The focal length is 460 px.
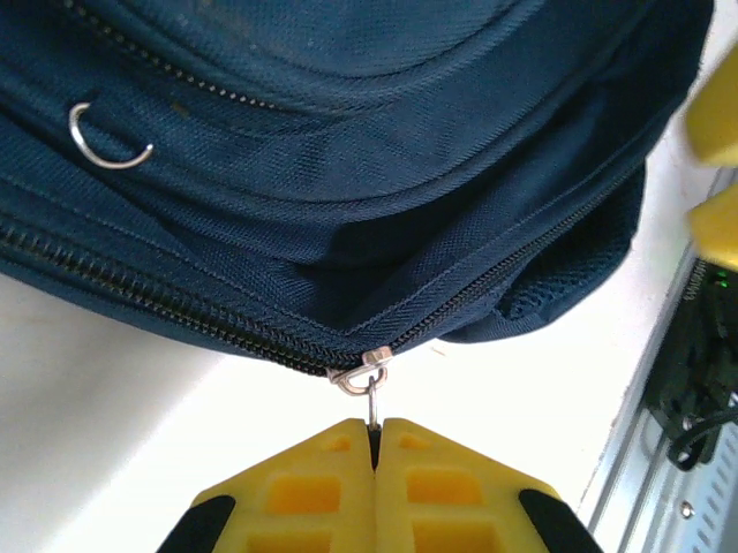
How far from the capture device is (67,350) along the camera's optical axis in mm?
124

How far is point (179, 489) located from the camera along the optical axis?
13.6 centimetres

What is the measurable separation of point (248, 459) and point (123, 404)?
0.042 meters

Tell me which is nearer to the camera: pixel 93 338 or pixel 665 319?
pixel 93 338

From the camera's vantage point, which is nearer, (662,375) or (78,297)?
(78,297)

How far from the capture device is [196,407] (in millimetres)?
141

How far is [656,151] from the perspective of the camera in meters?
0.294

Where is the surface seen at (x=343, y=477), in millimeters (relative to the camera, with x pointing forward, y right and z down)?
(69, -4, 31)

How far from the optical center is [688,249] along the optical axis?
0.304m

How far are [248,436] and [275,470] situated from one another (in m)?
0.084

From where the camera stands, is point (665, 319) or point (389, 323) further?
point (665, 319)

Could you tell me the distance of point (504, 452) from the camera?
206 millimetres

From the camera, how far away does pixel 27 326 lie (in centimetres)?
12.0

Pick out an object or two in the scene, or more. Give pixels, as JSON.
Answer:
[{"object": "slider", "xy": [367, 365]}]

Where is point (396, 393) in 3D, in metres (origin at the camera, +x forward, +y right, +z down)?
(0.179, 0.010, 0.046)

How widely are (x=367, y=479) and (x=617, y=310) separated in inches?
9.39

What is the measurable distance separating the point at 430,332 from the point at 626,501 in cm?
21.5

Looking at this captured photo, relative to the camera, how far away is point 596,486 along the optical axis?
237 millimetres
